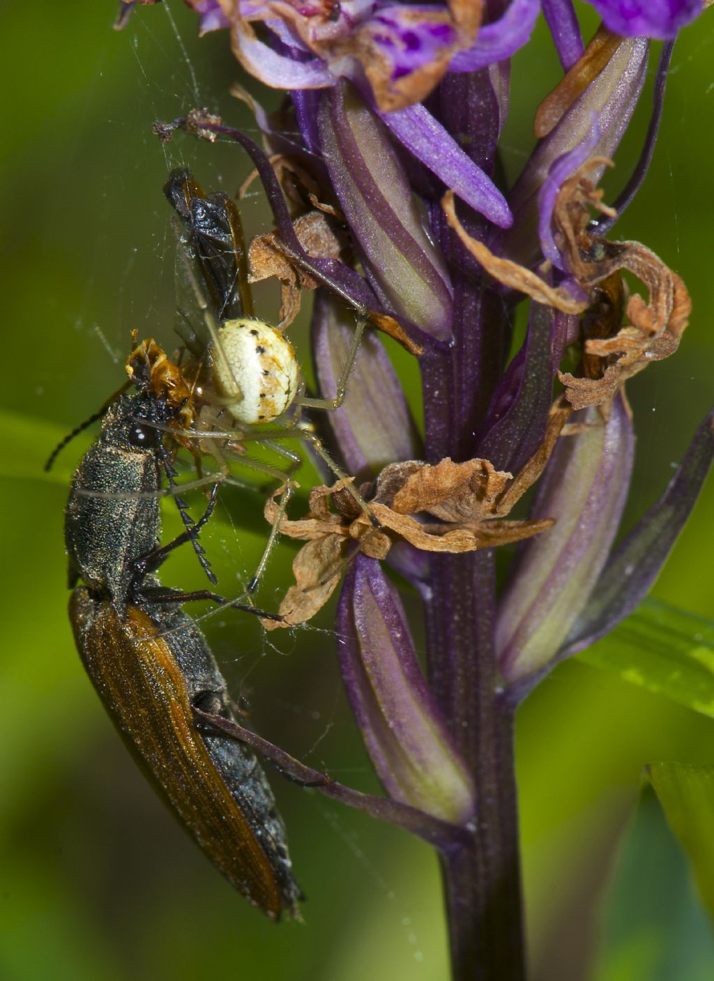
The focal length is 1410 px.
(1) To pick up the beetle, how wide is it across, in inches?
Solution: 0.2 inches
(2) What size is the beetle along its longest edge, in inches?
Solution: 0.6 inches
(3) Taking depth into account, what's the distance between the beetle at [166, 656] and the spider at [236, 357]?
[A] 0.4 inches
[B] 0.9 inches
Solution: A
